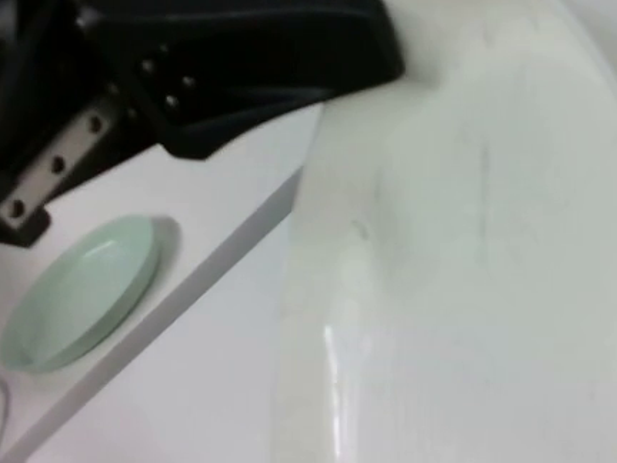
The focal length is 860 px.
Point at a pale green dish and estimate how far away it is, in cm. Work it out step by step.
Pixel: (79, 293)
Endpoints: (11, 368), (155, 224)
Size in pixels = sqrt((155 - 11)^2 + (368 - 224)^2) = 204 px
Physical size ≈ 16.6 cm
Depth = focal length * physical size / size in pixels = 860 * 16.6 / 204 = 70.0 cm
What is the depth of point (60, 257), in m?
0.792
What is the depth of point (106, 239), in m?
0.786
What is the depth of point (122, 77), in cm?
21.1
